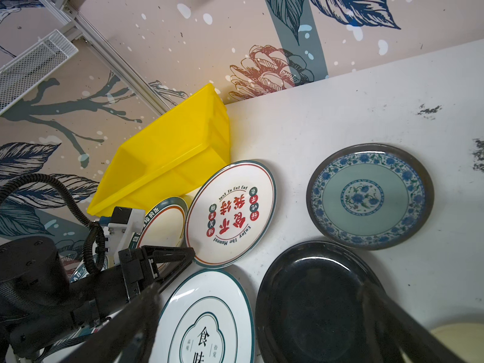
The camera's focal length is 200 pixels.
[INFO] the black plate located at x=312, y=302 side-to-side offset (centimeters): right by 5.9
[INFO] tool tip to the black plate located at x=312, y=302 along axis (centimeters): 9.4
